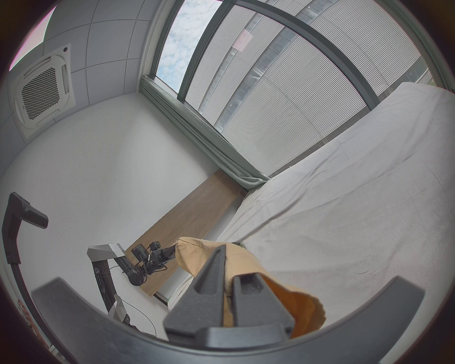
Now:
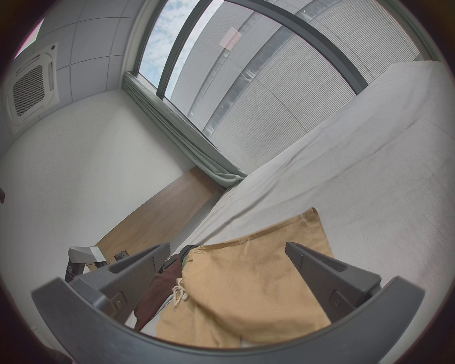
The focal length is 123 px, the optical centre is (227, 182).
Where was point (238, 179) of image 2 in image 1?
[260, 182]
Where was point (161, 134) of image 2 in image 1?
[184, 138]
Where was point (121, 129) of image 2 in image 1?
[145, 133]
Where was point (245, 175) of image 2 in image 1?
[267, 178]
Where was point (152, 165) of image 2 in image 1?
[179, 169]
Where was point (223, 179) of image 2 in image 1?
[246, 182]
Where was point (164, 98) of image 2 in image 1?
[185, 102]
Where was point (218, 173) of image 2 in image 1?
[242, 176]
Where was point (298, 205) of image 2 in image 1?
[327, 210]
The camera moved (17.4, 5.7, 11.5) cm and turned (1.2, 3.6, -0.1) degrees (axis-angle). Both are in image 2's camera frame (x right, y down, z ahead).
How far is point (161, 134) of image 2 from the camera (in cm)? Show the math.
In image 1: (184, 138)
Lens distortion: too large to triangulate
Estimated depth: about 139.7 cm
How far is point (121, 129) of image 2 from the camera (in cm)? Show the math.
In image 1: (145, 133)
Lens distortion: too large to triangulate
Estimated depth: about 113.0 cm
